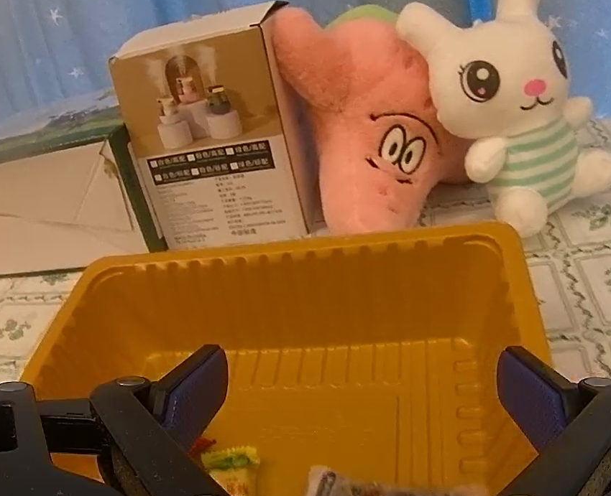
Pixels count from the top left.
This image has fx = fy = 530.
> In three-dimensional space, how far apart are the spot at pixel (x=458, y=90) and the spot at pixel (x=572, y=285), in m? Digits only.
0.156
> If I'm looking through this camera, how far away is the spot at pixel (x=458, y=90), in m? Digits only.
0.354
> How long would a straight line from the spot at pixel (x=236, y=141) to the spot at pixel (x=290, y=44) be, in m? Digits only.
0.087
